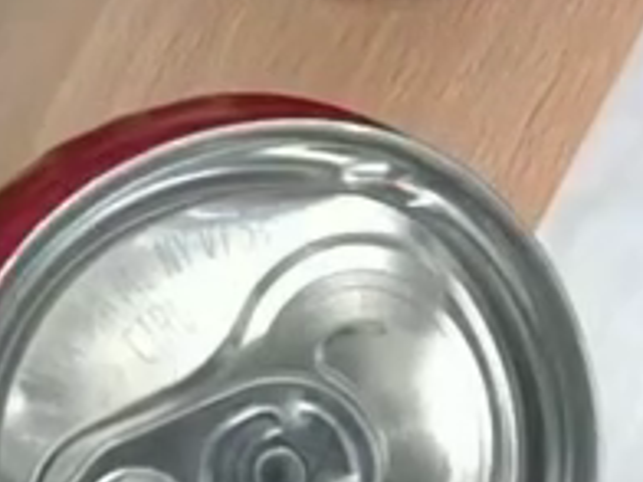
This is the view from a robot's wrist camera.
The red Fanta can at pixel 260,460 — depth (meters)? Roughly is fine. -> The depth is 0.08 m.
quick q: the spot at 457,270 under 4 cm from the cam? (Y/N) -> N
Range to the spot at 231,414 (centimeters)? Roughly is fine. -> Its depth is about 8 cm.
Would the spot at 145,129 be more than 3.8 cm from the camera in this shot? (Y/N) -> Y
